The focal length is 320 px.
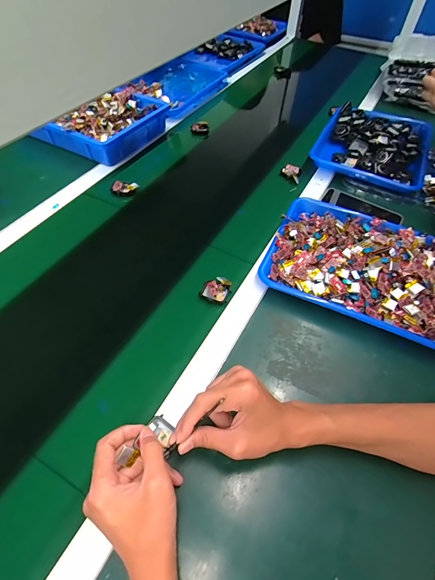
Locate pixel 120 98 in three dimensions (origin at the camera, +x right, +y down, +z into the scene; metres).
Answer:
(-0.249, -0.490, 0.825)

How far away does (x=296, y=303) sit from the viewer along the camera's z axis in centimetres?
50.1

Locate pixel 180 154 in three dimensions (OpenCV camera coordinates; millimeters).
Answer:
(-89, -329, 783)

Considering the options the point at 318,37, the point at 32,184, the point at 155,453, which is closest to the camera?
the point at 155,453

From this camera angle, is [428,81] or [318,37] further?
[318,37]

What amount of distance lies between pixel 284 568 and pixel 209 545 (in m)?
0.078

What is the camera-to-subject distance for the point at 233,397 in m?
0.316

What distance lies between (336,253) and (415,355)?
0.629 ft

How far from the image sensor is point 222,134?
1.264 m

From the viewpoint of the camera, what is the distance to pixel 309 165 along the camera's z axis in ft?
2.414

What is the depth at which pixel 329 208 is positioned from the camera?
621 mm

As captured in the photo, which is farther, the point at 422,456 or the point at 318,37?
the point at 318,37

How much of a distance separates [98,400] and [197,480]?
0.546 feet

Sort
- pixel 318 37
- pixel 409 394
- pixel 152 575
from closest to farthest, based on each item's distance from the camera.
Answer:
pixel 152 575, pixel 409 394, pixel 318 37

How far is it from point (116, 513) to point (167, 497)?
0.046 metres

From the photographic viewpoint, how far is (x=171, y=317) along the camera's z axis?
0.511m

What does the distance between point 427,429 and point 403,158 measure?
629mm

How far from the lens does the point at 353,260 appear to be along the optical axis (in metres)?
0.536

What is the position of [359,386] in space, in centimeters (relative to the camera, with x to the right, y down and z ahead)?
(19.4, 13.2, 44.1)

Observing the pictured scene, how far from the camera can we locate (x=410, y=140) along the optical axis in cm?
80.2

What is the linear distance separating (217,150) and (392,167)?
73.9cm

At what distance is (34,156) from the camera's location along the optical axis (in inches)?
29.69
